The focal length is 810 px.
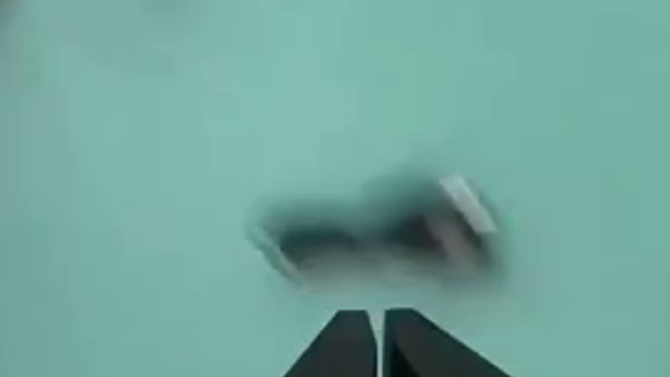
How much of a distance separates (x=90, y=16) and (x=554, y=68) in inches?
11.27

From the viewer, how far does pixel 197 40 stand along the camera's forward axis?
40.7 cm

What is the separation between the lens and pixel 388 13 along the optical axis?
341 millimetres

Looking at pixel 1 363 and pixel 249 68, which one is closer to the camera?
pixel 249 68

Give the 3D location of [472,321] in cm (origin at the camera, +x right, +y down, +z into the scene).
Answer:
(4.9, 4.7, 28.8)

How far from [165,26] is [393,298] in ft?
0.672

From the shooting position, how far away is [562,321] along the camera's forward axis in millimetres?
270

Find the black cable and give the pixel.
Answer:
[380, 234]

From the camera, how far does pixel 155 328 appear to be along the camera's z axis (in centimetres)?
38.0

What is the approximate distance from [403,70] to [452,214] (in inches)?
2.60

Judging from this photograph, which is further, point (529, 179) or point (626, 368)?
point (529, 179)

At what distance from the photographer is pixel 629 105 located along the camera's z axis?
0.899ft

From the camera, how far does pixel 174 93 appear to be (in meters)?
0.408

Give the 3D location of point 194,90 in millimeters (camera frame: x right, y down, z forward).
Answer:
(-69, -48, 400)

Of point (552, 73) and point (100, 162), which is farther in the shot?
point (100, 162)

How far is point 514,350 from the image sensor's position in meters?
0.277

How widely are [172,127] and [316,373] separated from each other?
0.334 meters

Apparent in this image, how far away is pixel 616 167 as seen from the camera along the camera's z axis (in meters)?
0.271
